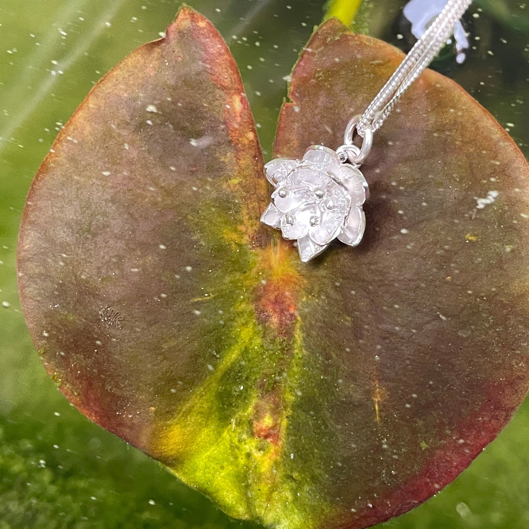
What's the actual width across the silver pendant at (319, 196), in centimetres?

1.4 centimeters

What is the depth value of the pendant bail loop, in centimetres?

8.7 centimeters

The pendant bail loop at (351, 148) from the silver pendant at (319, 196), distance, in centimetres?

0.7 centimeters

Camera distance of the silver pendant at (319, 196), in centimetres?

8.7 centimeters

